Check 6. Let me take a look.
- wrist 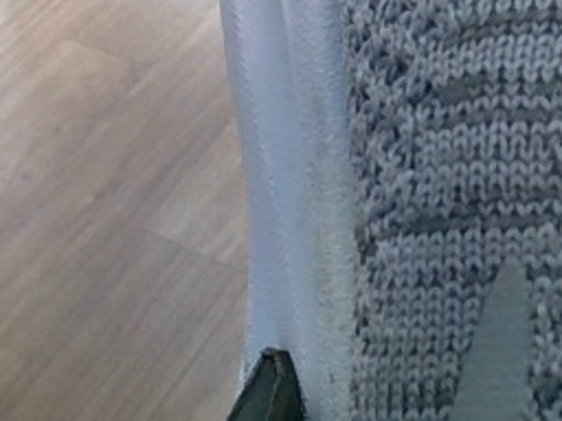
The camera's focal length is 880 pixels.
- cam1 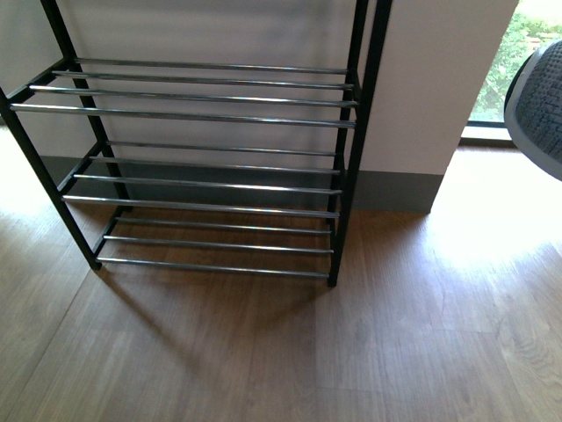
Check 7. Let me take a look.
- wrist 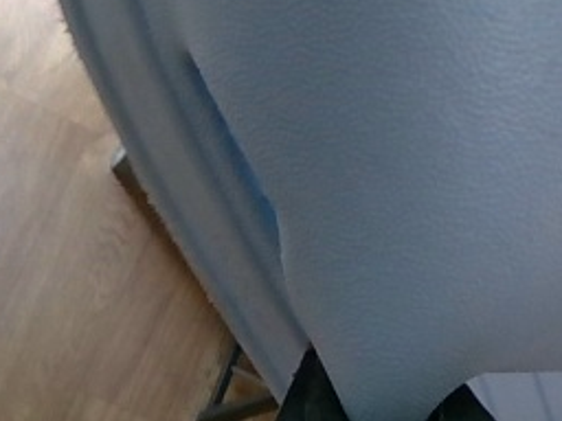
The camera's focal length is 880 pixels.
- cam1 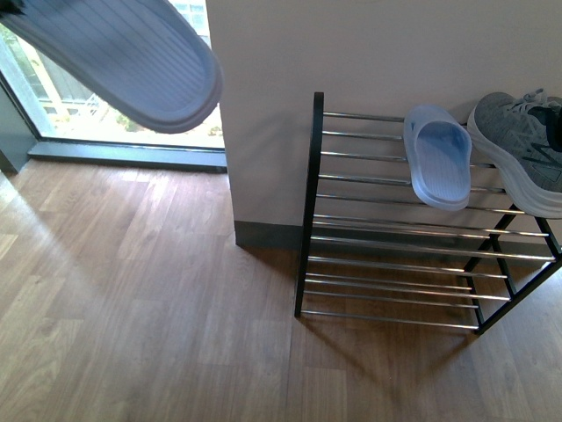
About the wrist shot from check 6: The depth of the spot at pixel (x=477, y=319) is 7.3 cm.
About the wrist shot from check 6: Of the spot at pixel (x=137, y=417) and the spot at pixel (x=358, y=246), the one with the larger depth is the spot at pixel (x=137, y=417).
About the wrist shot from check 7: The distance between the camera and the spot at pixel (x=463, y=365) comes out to 8.7 cm.
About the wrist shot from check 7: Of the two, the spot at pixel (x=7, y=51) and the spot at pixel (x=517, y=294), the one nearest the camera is the spot at pixel (x=517, y=294).
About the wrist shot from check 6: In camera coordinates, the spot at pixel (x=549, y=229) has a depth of 7.1 cm.
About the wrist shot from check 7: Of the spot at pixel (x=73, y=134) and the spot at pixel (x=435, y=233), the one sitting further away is the spot at pixel (x=73, y=134).
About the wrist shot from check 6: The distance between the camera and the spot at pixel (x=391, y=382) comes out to 7.7 cm.
